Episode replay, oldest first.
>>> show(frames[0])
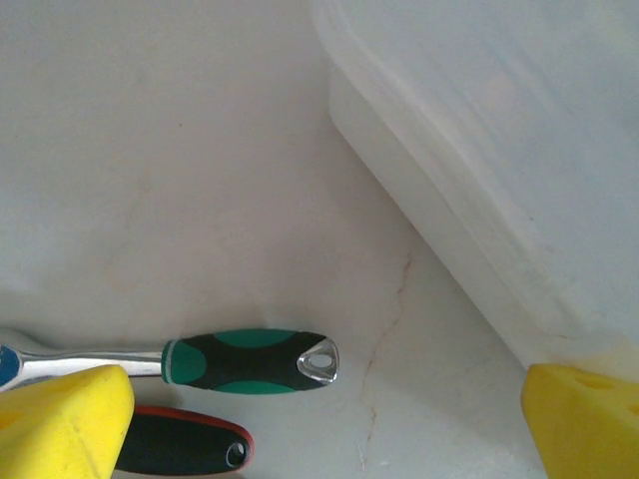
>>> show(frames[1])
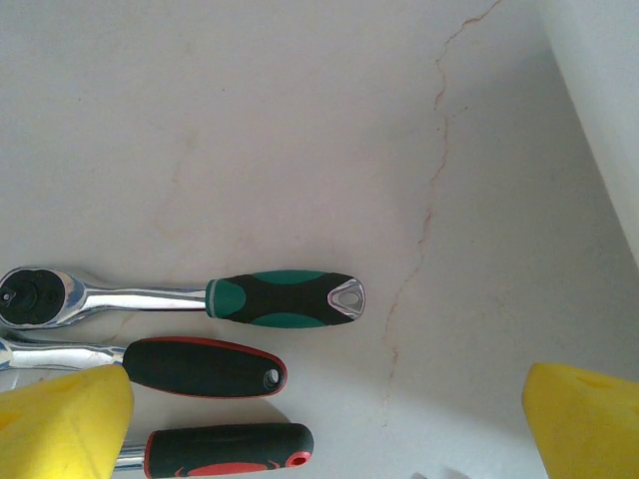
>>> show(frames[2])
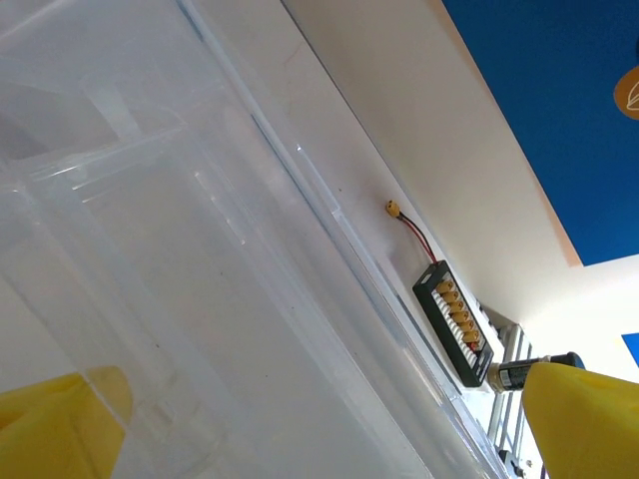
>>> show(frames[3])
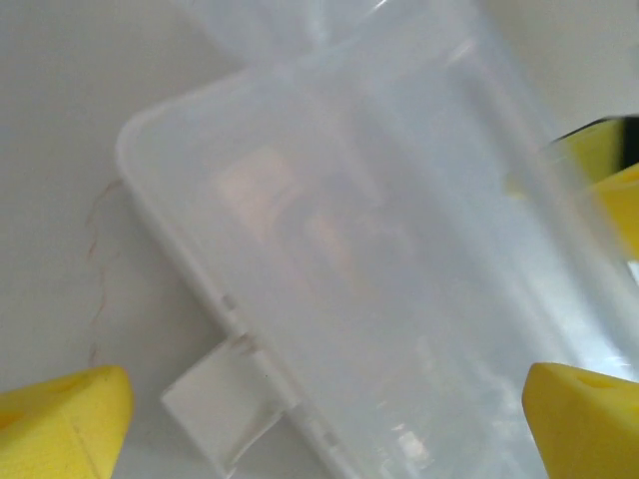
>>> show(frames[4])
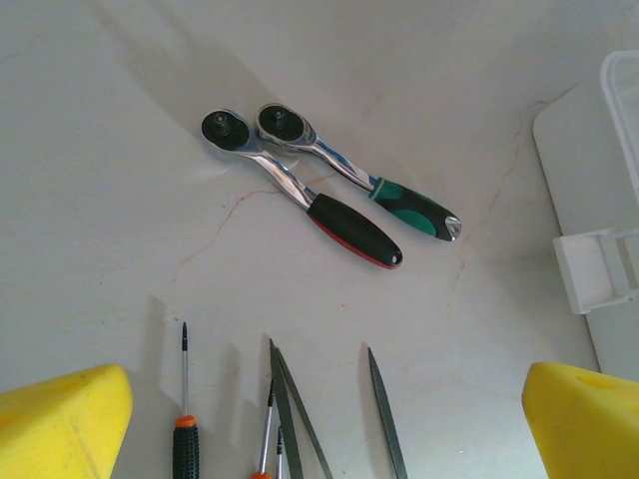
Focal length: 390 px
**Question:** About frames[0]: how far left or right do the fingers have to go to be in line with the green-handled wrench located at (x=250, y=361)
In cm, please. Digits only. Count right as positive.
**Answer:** -2.7

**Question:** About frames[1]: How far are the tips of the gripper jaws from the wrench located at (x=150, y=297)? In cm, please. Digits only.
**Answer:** 10.7

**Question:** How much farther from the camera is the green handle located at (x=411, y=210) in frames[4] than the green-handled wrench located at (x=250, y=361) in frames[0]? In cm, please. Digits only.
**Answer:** 11.1

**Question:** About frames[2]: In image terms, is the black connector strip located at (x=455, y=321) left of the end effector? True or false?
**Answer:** False

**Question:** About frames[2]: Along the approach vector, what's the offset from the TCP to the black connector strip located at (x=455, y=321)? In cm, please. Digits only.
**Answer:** 31.0

